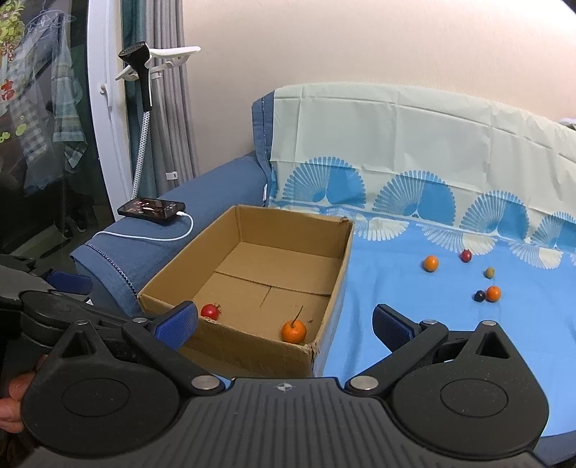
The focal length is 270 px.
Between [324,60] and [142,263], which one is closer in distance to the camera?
[142,263]

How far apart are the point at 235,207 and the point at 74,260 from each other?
38.1 centimetres

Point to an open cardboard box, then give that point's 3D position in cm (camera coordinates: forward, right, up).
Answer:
[252, 356], at (32.6, -4.2, -15.0)

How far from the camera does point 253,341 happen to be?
308 mm

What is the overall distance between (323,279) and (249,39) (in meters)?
0.960

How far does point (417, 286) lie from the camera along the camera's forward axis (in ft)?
1.772

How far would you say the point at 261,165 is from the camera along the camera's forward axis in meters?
0.869

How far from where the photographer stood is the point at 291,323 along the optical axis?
1.327ft

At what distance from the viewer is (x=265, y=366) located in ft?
1.074

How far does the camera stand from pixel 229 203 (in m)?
0.675

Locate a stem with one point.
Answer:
(298, 315)

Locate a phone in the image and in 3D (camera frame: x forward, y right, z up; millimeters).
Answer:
(153, 209), at (523, -279, 67)

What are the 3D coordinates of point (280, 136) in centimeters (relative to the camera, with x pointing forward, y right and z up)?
(83.3, -1.6, 34.0)

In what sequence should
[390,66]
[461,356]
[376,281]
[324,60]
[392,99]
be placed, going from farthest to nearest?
[324,60], [390,66], [392,99], [376,281], [461,356]

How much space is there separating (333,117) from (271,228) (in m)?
0.415

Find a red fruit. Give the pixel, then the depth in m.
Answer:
(211, 310), 0.440 m

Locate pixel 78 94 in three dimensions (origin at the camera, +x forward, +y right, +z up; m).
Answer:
(0.966, -1.110, 0.786)

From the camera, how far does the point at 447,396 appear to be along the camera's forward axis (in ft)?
0.151

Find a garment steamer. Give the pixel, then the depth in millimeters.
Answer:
[139,68], 672 millimeters

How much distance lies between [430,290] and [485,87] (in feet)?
2.461

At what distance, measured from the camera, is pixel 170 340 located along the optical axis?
0.099 meters

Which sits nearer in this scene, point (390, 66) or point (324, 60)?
point (390, 66)
